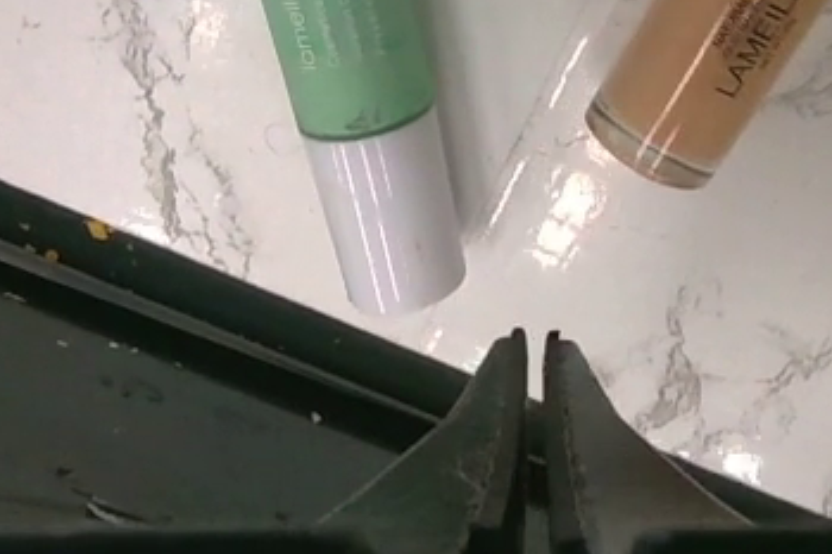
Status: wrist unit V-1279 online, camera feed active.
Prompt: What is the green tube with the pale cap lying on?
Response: It is lying on a white surface with grey marble veins.

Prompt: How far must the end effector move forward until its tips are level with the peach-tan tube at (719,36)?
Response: Something like 6.7 centimetres.

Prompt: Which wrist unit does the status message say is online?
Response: V-1279

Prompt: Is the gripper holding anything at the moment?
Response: No, there is nothing between its jaws.

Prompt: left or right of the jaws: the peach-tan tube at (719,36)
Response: Right for the peach-tan tube at (719,36).

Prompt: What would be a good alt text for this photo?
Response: Gripper jaws point toward a green tube and a tan tube on a white marble-patterned surface.

